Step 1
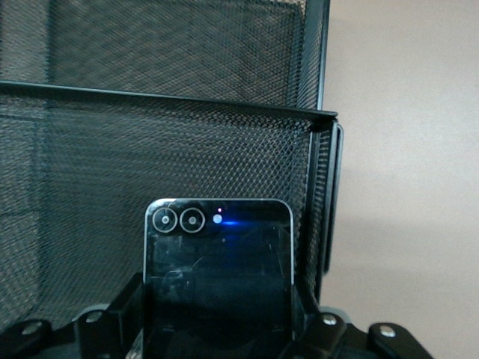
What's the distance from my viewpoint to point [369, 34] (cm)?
29.1 cm

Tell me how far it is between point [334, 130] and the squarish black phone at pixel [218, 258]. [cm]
8.5 cm

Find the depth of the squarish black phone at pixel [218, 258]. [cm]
14.2 cm

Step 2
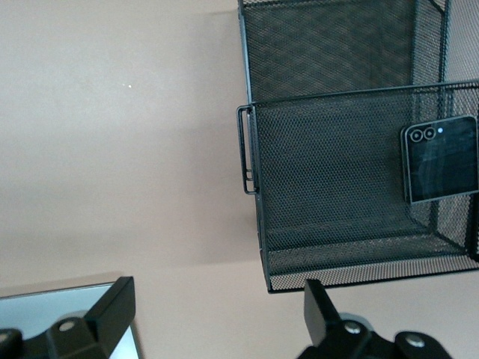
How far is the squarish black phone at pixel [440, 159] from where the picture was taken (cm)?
29.2 cm

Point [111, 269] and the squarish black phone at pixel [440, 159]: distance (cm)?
47.2 cm

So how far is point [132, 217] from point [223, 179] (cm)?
15.2 cm

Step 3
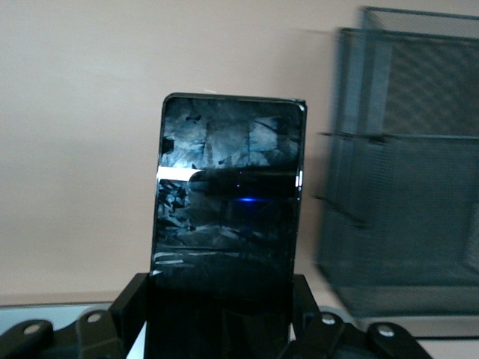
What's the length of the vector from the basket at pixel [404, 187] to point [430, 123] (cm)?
9.6 cm

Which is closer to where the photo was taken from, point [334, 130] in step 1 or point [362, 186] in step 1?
Point [334, 130] in step 1

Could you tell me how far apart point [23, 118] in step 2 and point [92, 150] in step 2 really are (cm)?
10.4 cm

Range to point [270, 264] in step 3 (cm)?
13.8 cm

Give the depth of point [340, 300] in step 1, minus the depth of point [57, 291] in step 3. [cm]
-9.3 cm

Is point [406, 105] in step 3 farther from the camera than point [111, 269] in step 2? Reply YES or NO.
NO

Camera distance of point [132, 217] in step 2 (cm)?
44.2 cm

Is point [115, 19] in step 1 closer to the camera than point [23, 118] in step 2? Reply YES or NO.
YES

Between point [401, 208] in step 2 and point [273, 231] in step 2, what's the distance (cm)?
20.4 cm

